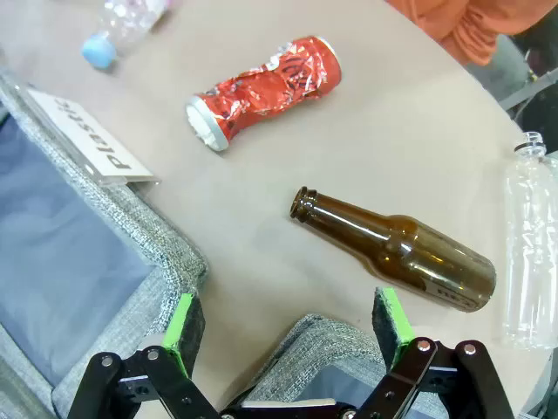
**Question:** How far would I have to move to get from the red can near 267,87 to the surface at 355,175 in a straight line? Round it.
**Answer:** 11 cm

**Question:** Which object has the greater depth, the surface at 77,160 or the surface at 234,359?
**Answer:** the surface at 234,359

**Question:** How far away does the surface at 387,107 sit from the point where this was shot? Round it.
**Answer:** 29 cm

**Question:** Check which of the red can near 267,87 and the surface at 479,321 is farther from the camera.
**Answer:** the surface at 479,321

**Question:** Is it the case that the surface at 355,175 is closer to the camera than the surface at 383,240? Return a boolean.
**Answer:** false

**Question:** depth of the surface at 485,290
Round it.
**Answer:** 23 cm

